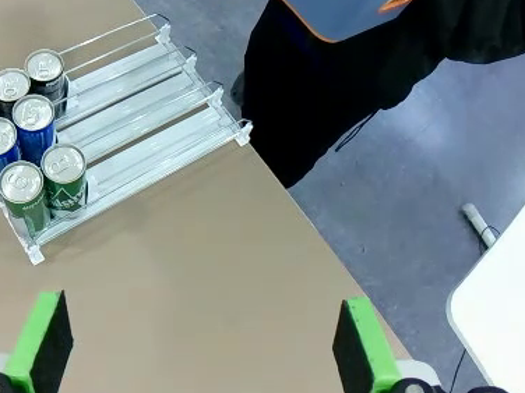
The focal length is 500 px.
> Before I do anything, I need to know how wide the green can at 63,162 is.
0.047 m
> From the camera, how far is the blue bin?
0.560 m
